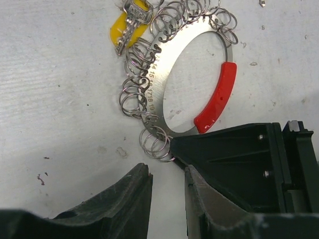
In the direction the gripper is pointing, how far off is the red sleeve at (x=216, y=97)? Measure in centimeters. 11 cm
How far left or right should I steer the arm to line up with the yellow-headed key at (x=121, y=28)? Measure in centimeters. 4 cm to the left
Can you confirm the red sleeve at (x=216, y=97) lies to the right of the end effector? yes
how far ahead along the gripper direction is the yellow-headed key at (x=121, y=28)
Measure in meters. 0.12 m
